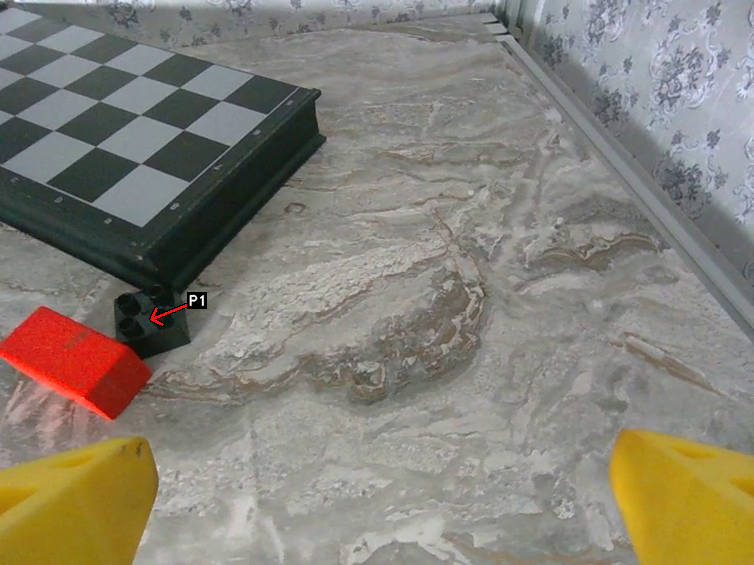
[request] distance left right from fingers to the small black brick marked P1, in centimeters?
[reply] From here, 11.8 cm left.
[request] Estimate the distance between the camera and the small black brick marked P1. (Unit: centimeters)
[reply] The camera is 23.6 cm from the small black brick marked P1.
